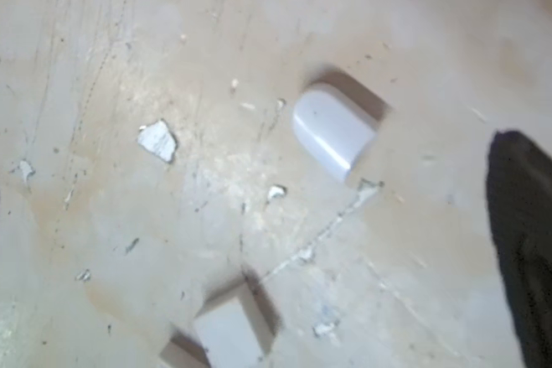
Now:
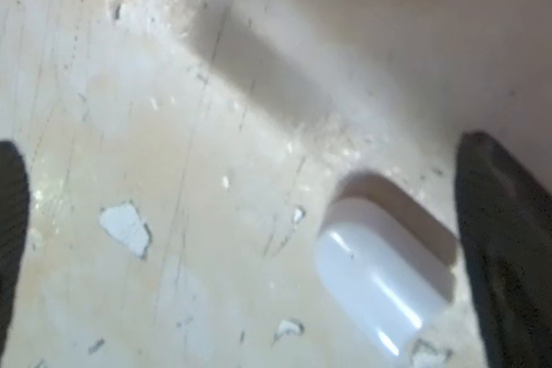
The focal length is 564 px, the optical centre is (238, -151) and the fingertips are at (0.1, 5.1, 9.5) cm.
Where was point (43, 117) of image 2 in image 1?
[97, 66]
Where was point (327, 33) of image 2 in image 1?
out of view
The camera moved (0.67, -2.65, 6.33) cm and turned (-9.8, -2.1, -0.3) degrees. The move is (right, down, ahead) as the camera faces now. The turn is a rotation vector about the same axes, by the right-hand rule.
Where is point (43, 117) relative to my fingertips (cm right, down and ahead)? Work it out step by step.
Match in image 1: (97, 66)
Lens distortion: small
With the camera's turn undone = (97, 66) rotated by (9.8, 2.1, 0.3) degrees = (124, -41)
Disparity in y = -41 - 117 = -158 px
Pixels from centre = -41 - (-151) = 110 px
Depth = (focal length · move down - pixels from centre · move ahead) / disparity = (564 · (-2.65) - 110 · 6.33) / (-158) = (-1494.6 - 696.3) / (-158) = -2190.9 / (-158) = 13.9 cm
Right of the camera ≈ -4.8 cm
Down from the camera ≈ 6.2 cm
From the fingertips = (right, down, depth) - fingertips = (-4.8, 6.2, 13.9) - (0.1, 5.1, 9.5) = (-4.9, 1.1, 4.4) cm
Is that point where the fingertips would close? no
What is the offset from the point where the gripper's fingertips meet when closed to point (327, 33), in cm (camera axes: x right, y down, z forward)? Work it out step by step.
Match in image 1: out of view, so can't triangulate
Depth by eye ≈ 10.5 cm
Right of the camera ≈ 1.7 cm
Down from the camera ≈ 3.2 cm
From the fingertips = (right, down, depth) - fingertips = (1.7, 3.2, 10.5) - (0.1, 5.1, 9.5) = (1.6, -1.9, 1.0) cm
Is that point where the fingertips would close? no
